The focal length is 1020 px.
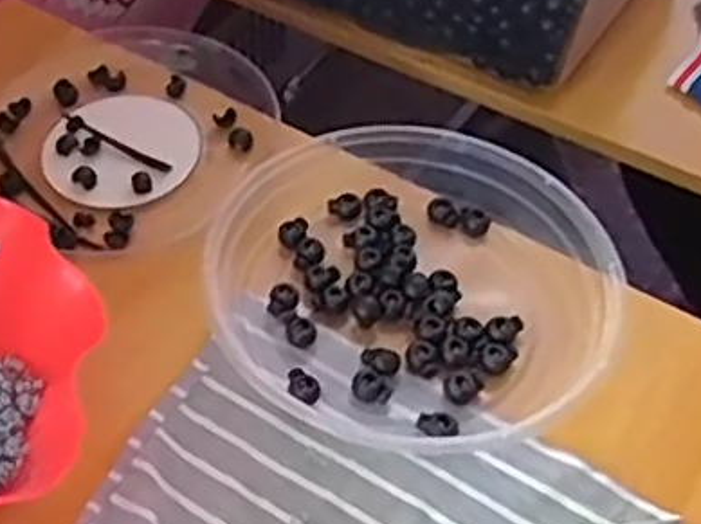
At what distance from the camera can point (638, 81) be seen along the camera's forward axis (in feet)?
2.854

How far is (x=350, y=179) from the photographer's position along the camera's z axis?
0.600 meters

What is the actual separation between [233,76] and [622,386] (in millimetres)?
309

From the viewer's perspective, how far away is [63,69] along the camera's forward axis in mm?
673

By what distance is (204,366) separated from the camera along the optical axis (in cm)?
52.6

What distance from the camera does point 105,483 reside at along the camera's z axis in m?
0.480

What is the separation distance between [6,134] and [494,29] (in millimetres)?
330

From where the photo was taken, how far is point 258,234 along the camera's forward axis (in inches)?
22.51

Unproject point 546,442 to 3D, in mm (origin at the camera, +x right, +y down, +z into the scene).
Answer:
(91, 85, 509)

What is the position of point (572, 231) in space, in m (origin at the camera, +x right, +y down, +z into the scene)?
(0.117, -0.018, 0.579)

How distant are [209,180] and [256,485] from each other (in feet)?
0.687

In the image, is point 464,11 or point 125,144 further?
point 464,11

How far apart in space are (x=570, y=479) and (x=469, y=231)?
155 mm

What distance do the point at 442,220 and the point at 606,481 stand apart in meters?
0.171

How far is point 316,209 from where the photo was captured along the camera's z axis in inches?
23.43

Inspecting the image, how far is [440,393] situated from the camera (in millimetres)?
521

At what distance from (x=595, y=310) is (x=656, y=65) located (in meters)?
0.393

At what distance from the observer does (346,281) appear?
55.8 cm

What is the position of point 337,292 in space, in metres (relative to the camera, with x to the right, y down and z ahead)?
(-0.008, 0.016, 0.546)
